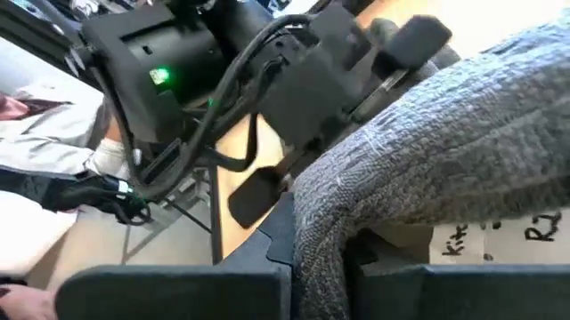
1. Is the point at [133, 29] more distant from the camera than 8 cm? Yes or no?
Yes.
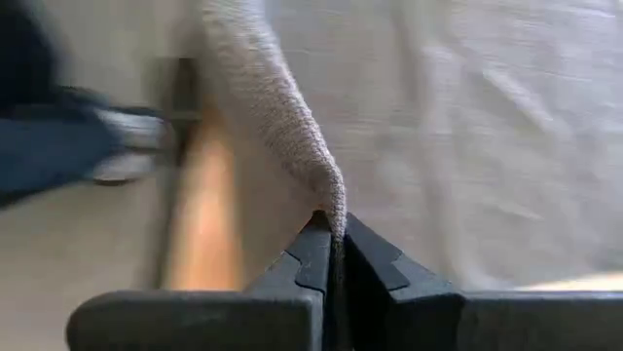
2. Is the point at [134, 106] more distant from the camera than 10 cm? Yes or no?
Yes.
